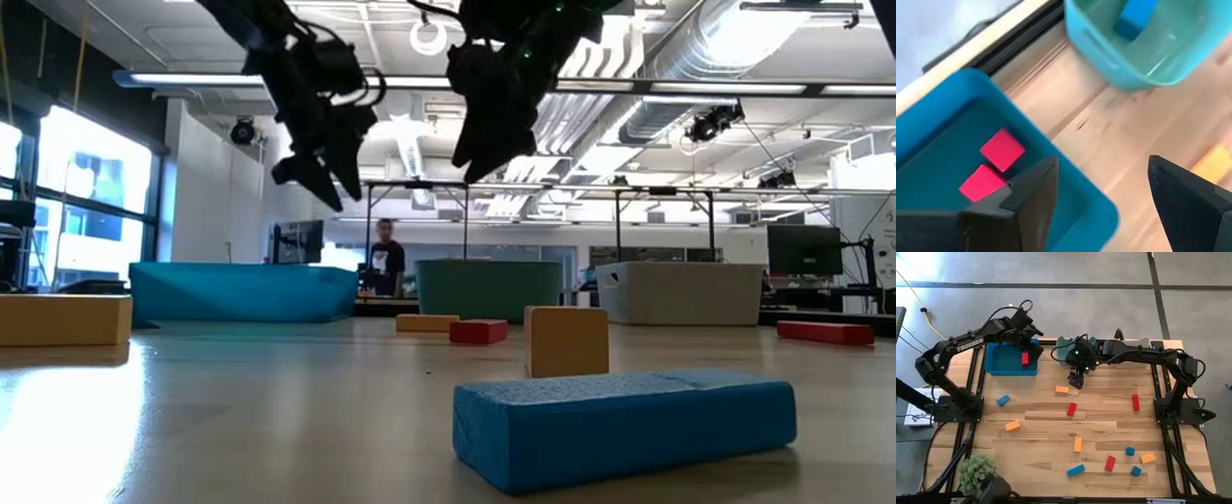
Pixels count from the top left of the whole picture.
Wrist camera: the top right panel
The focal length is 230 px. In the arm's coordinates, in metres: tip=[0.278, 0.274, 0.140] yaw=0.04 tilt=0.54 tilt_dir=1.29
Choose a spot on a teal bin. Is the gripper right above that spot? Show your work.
Teal bin: at (1141, 64)
Going straight down, the gripper lands at: (1079, 165)
Offset right in the picture ≈ 0.085 m
Offset up in the picture ≈ 0.121 m
Picture right, in the arm's axes = (cos(yaw), sin(yaw)) = (cos(0.04), sin(0.04)) = (0.999, 0.040)
Picture up, in the arm's axes = (-sin(yaw), cos(yaw)) = (-0.040, 0.999)
Move = offset right × picture right + offset up × picture up = 0.085 × (0.999, 0.040) + 0.121 × (-0.040, 0.999) = (0.080, 0.124) m
Goal = tip + move = (0.278, 0.274) + (0.080, 0.124) = (0.358, 0.398) m
Distance to move = √(0.080² + 0.124²) = 0.148 m
Lined up (within 0.02 m)? 0.148 ≥ 0.02, so no
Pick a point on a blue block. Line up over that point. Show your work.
Blue block: at (1136, 15)
Going straight down, the gripper lands at: (1079, 165)
Offset right in the picture ≈ 0.066 m
Offset up in the picture ≈ 0.164 m
Picture right, in the arm's axes = (cos(yaw), sin(yaw)) = (cos(0.04), sin(0.04)) = (0.999, 0.040)
Picture up, in the arm's axes = (-sin(yaw), cos(yaw)) = (-0.040, 0.999)
Move = offset right × picture right + offset up × picture up = 0.066 × (0.999, 0.040) + 0.164 × (-0.040, 0.999) = (0.059, 0.166) m
Goal = tip + move = (0.278, 0.274) + (0.059, 0.166) = (0.337, 0.440) m
Distance to move = √(0.059² + 0.166²) = 0.176 m
Lined up before the move (within 0.02 m)? 0.176 ≥ 0.02, so no
